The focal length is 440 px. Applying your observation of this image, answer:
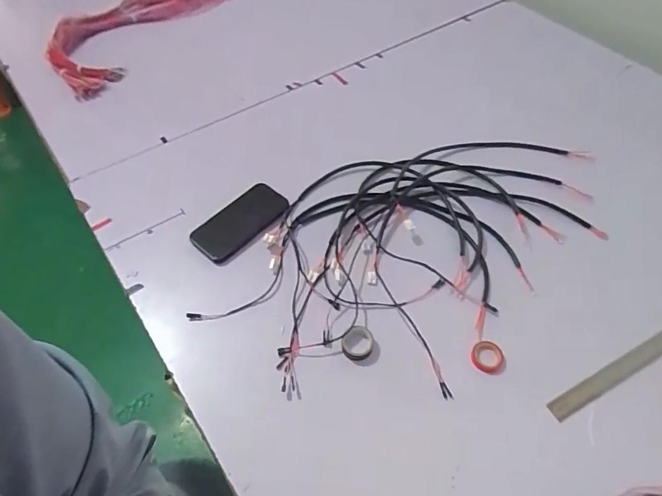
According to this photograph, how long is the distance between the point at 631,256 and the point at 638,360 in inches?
7.62

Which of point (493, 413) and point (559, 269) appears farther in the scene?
point (559, 269)

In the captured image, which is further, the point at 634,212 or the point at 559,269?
the point at 634,212

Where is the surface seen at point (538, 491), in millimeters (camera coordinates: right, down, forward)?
(246, 289, 515)

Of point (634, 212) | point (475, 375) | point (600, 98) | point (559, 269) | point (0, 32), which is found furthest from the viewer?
point (0, 32)

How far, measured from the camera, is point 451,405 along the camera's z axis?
0.573m

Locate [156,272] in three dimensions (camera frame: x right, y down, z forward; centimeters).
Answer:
(-27.2, 3.8, 68.8)

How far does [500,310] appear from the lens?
65.3cm

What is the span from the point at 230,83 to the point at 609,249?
3.866 feet

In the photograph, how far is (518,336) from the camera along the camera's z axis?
24.77 inches

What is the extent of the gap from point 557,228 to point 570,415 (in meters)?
0.325

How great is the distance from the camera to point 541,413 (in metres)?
0.566

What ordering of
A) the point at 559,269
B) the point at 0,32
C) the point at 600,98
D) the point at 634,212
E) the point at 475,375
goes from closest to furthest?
the point at 475,375 < the point at 559,269 < the point at 634,212 < the point at 600,98 < the point at 0,32

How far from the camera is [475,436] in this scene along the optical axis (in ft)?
1.814

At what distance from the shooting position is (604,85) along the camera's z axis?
113.7 centimetres

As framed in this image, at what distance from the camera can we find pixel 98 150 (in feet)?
4.989

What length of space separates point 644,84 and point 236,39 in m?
1.126

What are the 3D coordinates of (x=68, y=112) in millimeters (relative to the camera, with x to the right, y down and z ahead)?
(-865, -448, 1456)

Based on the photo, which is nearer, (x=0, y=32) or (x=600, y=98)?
(x=600, y=98)

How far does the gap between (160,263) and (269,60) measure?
3.005 ft

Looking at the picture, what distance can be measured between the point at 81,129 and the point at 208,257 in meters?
1.091

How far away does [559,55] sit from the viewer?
1.175 m

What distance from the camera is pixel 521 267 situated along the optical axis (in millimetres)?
702
